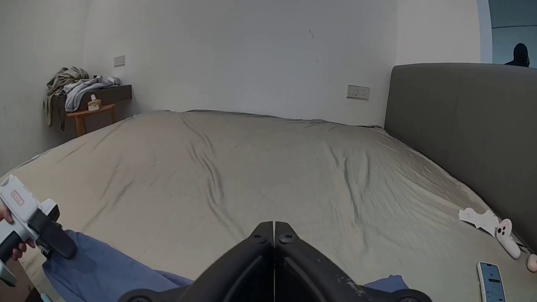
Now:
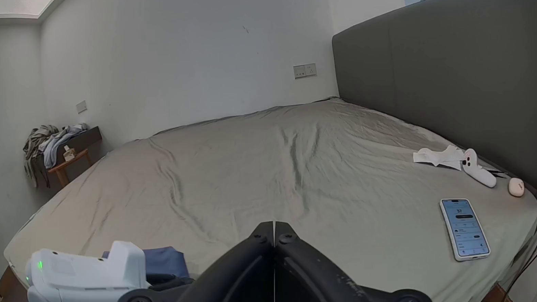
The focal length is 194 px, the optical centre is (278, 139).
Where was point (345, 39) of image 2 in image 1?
[407, 74]
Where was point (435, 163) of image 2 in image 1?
[476, 226]
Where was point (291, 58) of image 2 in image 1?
[348, 76]
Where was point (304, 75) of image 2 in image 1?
[355, 96]
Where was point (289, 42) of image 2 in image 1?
[350, 60]
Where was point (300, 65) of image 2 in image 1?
[355, 86]
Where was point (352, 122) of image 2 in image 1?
[400, 161]
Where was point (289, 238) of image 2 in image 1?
on the gripper
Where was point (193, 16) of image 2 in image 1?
[262, 5]
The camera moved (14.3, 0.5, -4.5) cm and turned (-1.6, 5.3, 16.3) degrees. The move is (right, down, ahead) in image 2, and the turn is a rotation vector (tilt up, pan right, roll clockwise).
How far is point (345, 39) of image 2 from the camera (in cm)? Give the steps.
Match in image 1: (407, 74)
Lens distortion: too large to triangulate
Depth ≈ 110.7 cm
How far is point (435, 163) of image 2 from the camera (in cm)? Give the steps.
Match in image 1: (476, 226)
Lens distortion: too large to triangulate
Depth ≈ 41.5 cm
